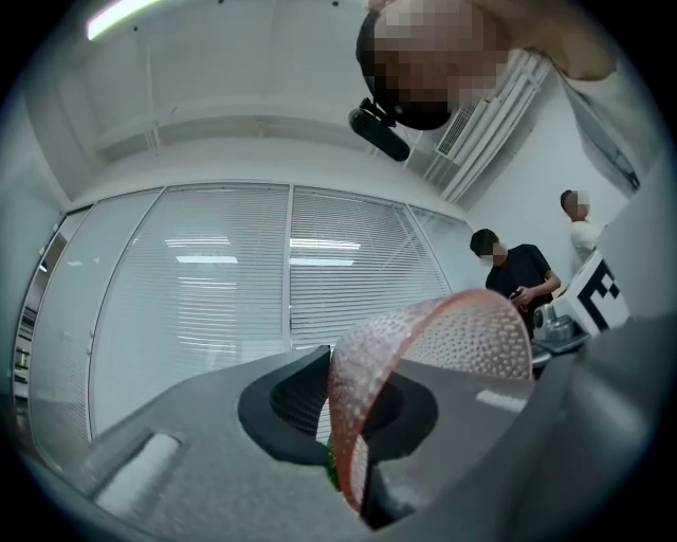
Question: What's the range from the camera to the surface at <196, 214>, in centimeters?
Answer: Around 79.5 centimeters

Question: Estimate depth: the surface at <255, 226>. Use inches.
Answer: Around 34.2 inches

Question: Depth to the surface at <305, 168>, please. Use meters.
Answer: Around 1.354 meters

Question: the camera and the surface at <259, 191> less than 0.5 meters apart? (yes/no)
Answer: No

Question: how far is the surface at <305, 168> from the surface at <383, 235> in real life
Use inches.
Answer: Around 38.7 inches

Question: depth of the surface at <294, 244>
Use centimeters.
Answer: Around 87.7 centimeters

